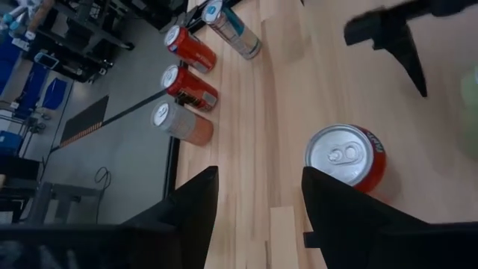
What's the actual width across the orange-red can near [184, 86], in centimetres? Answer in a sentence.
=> From the image, the width of the orange-red can near [184, 86] is estimated at 6.1 cm.
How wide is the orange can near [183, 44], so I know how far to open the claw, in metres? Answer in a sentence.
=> Width-wise, the orange can near [183, 44] comes in at 0.061 m.
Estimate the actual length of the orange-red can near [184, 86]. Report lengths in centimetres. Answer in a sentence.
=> Tip to tip, the orange-red can near [184, 86] measures about 12.8 cm.
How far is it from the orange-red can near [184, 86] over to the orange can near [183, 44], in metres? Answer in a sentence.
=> The straight-line distance between the orange-red can near [184, 86] and the orange can near [183, 44] is 0.119 m.
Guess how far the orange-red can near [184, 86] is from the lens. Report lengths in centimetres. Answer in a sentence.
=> The z-distance from the camera to the orange-red can near [184, 86] is 49.5 cm.
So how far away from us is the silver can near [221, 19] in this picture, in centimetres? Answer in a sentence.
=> Seen from the camera, the silver can near [221, 19] lies at a depth of 45.0 cm.
